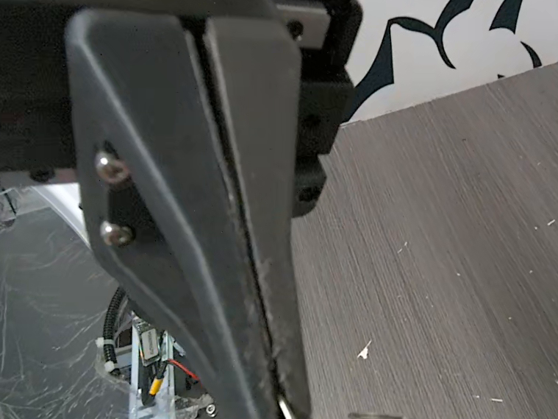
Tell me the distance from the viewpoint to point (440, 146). Point (440, 146) is at a depth of 0.616 m.
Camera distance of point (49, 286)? Seen from the camera, point (49, 286) lies at a depth of 0.617 m.
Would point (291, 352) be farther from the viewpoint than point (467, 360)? No.
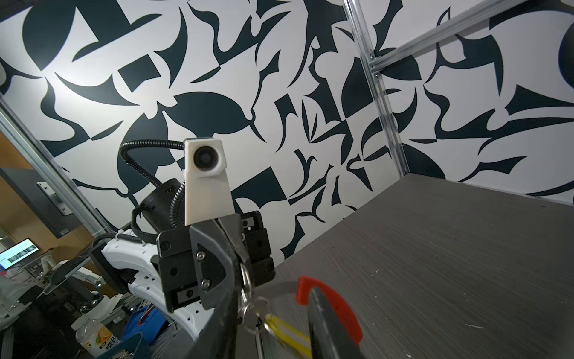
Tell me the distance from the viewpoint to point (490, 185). Point (490, 185) is at a depth of 0.563 m.
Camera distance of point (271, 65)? Seen from the camera, point (271, 65) lies at a depth of 0.656 m.
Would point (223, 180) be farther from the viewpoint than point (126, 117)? No.
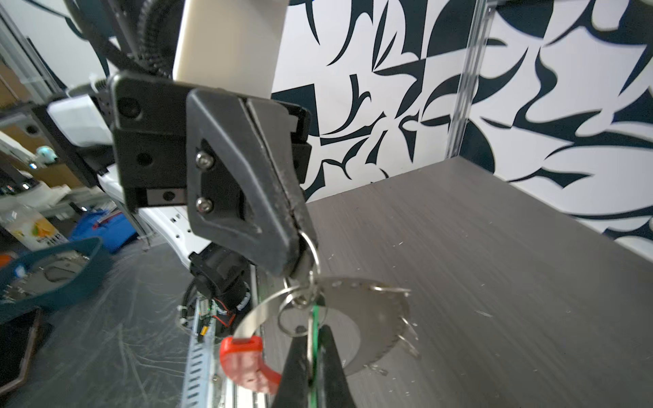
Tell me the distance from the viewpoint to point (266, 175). Point (266, 175) is at a depth of 0.080 m.
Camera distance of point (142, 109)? Seen from the camera, point (142, 109) lies at a depth of 0.093 m.
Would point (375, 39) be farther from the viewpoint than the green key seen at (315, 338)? Yes.
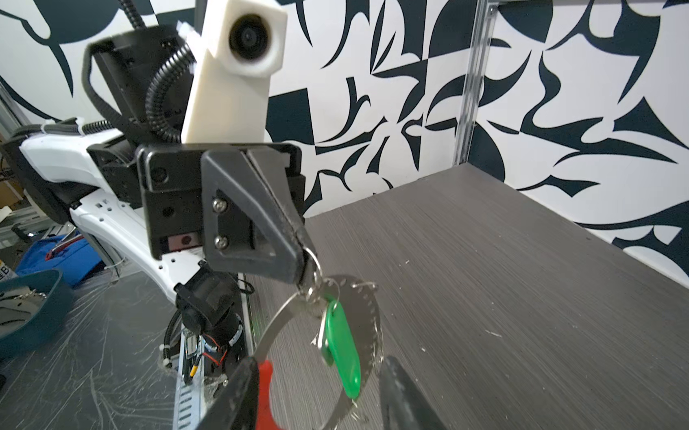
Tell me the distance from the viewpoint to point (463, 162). Point (463, 162) is at a depth of 0.924 m.
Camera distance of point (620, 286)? Seen from the camera, point (620, 286) lies at a depth of 0.523 m.
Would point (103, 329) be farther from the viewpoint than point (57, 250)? No.
